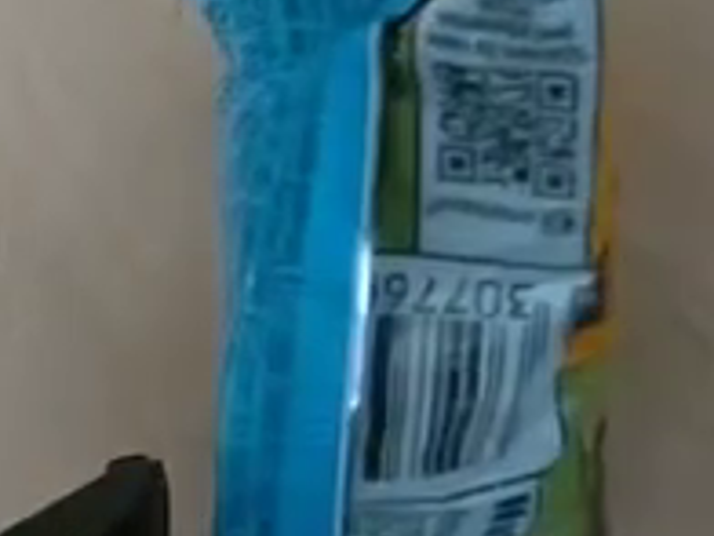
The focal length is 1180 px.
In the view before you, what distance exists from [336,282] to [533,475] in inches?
0.80

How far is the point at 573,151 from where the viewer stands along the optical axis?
0.082m

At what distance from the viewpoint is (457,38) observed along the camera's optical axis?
0.261ft

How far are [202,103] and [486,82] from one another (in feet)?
0.127

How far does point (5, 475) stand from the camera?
0.125 metres

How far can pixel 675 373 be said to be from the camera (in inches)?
4.22

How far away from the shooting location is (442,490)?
82mm

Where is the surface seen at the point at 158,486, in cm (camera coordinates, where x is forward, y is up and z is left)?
(10.0, -1.9, 1.7)

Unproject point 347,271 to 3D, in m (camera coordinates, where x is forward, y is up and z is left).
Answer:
(0.079, 0.000, 0.001)

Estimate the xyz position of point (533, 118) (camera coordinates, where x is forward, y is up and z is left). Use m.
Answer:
(0.081, 0.010, -0.012)

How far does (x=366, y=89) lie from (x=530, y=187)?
0.043 ft

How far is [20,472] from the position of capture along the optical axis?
0.407 feet

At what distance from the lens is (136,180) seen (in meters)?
0.114

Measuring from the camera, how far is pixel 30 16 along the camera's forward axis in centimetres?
11.3

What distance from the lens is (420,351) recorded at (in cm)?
8.0
